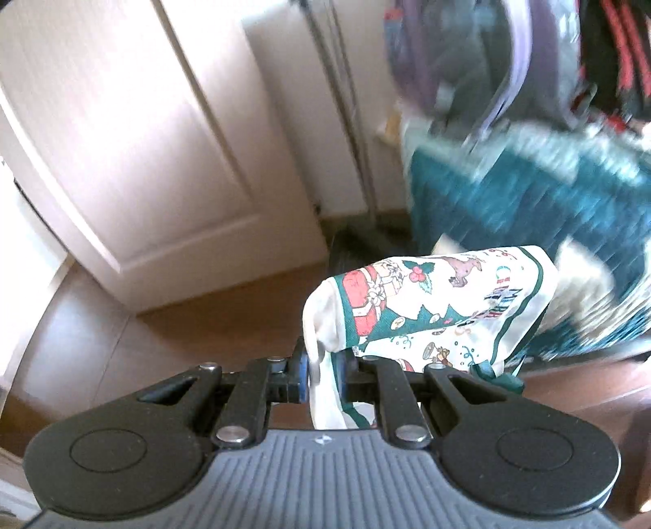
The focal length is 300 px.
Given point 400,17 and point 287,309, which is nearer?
point 400,17

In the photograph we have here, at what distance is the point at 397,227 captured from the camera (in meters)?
0.784

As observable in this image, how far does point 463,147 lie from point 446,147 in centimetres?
2.8

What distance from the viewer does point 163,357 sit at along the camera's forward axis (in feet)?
2.741

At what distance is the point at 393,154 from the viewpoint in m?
0.689

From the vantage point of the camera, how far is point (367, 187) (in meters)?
0.772

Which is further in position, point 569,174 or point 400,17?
point 400,17

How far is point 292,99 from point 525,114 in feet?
1.699

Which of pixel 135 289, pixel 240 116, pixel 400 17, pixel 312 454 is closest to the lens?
pixel 312 454

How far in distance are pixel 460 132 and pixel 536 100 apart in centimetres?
19.1

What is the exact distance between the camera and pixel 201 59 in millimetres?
503

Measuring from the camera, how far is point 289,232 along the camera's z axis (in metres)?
0.868

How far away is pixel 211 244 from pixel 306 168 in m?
0.360

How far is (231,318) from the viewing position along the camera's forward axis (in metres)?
0.875

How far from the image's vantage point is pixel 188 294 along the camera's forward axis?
0.989m

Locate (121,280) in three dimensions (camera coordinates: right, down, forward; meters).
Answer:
(-0.728, 0.035, 0.932)

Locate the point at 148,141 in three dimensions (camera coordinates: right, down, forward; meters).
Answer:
(-0.433, -0.321, 0.617)

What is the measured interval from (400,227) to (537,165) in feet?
1.479

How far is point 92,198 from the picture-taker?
693 mm

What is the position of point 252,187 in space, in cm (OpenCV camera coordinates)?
(-18.1, -21.6, 75.3)

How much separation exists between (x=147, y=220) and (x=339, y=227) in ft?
1.905

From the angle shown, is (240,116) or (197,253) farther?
(197,253)

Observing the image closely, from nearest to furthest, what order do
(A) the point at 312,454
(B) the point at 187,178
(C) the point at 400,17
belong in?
(A) the point at 312,454 → (C) the point at 400,17 → (B) the point at 187,178
